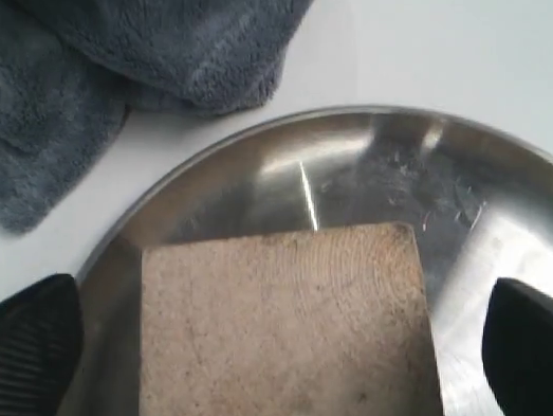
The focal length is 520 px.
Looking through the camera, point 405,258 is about 14.8cm away.
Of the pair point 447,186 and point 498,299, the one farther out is point 447,186.
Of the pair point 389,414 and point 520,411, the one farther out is point 389,414.
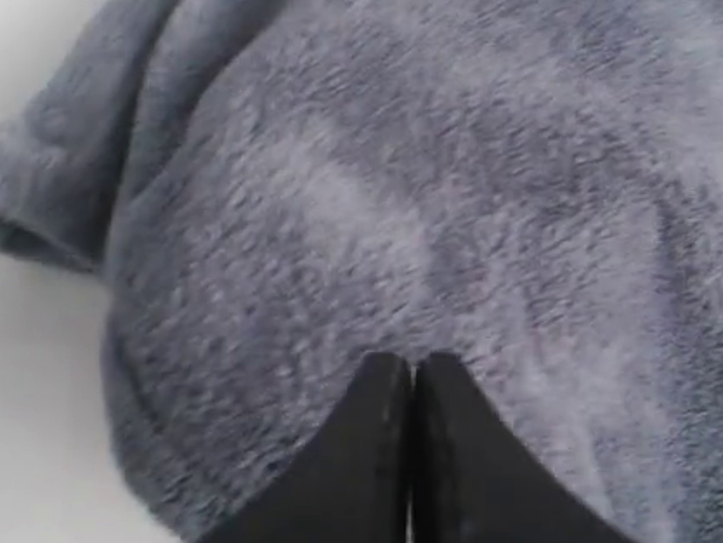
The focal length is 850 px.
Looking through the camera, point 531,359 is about 17.7cm away.
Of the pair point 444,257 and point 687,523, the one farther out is point 687,523.
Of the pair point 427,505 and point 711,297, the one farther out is point 711,297.
